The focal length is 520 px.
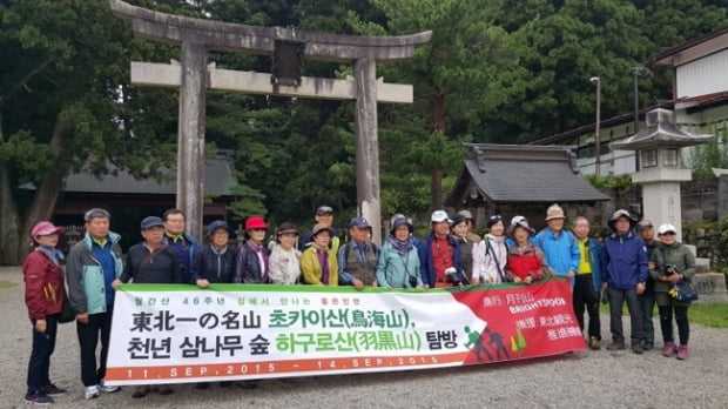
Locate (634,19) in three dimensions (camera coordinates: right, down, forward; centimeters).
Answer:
(1444, -986, 2792)

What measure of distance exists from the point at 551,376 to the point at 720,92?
775 inches

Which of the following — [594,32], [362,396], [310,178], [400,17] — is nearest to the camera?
[362,396]

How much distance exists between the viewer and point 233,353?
452cm

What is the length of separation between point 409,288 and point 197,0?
83.6 ft

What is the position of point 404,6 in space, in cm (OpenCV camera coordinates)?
(104, -507, 1341)

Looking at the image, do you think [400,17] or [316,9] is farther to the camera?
[316,9]

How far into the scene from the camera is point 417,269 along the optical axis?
5539 mm

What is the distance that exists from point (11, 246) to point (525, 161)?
1750 centimetres

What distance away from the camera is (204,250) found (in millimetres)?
4871

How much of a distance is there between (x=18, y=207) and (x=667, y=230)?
21575mm

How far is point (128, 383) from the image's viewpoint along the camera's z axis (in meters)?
4.21

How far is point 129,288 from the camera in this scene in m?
4.47

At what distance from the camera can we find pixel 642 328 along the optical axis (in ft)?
19.6

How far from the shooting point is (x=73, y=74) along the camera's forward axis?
18.0 metres

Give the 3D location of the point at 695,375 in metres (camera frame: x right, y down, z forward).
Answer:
(3.22, 1.66, 5.07)

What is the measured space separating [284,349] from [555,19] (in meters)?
26.4

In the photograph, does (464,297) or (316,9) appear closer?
(464,297)

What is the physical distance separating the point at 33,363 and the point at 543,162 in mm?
12915

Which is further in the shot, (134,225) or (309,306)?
(134,225)

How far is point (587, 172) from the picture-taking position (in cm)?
2445

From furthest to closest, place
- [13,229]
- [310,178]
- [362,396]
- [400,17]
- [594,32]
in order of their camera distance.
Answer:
[594,32] → [310,178] → [13,229] → [400,17] → [362,396]

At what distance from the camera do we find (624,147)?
30.7ft
